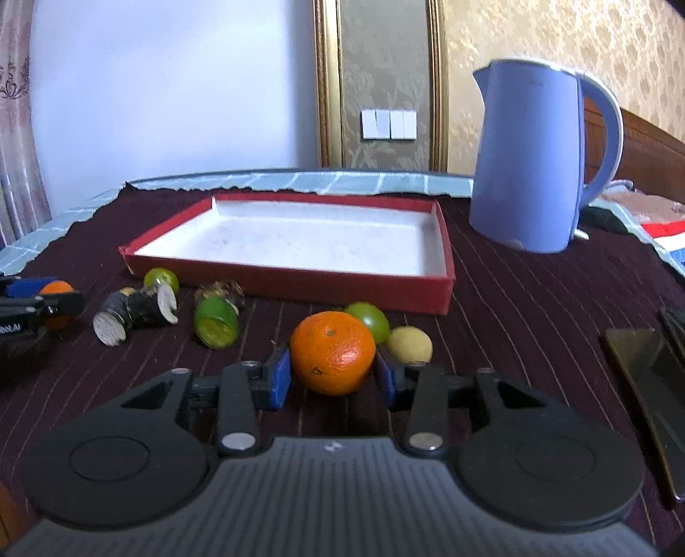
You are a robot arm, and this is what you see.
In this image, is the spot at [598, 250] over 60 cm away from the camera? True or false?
False.
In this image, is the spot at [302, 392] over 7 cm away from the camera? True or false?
True.
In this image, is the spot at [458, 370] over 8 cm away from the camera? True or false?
True.
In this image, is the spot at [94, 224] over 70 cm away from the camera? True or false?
False.
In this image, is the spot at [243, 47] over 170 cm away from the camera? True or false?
False.
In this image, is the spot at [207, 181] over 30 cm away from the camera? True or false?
True.
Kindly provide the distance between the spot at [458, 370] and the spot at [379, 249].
My estimate is 17.8 cm.
